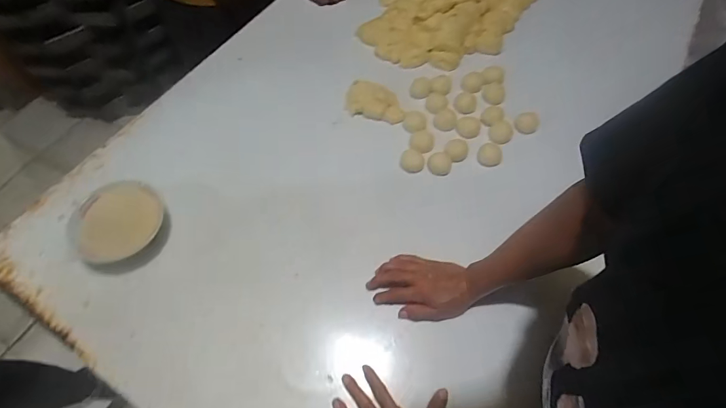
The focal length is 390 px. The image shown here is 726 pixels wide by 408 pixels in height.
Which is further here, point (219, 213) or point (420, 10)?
point (420, 10)

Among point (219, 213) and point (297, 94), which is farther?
point (297, 94)

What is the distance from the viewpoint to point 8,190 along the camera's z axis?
1.806 meters

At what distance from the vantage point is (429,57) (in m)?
0.945

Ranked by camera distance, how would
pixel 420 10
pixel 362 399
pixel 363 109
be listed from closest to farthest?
pixel 362 399 < pixel 363 109 < pixel 420 10

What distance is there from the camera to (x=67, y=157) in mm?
1872

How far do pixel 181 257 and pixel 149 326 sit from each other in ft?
0.438

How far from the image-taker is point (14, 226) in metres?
0.728

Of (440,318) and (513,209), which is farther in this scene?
(513,209)

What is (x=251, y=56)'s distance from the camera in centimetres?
103.4

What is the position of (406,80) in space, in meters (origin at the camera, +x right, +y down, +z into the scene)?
(0.105, -0.299, 0.938)

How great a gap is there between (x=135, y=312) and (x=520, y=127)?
83.8cm

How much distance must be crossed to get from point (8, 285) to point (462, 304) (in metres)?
0.775

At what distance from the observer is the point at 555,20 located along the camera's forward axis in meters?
1.029

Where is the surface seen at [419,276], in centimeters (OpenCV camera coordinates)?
(9.4, 12.1, 65.4)

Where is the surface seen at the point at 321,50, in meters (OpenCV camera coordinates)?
(-0.123, -0.456, 1.151)

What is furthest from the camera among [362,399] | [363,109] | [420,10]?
[420,10]

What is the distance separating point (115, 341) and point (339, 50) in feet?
3.045

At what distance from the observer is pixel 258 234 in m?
0.792

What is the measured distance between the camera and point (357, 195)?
85.6 cm

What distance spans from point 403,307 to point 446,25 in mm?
690

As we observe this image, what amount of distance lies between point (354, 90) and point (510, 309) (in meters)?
0.547

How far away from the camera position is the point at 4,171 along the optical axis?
1.783 meters
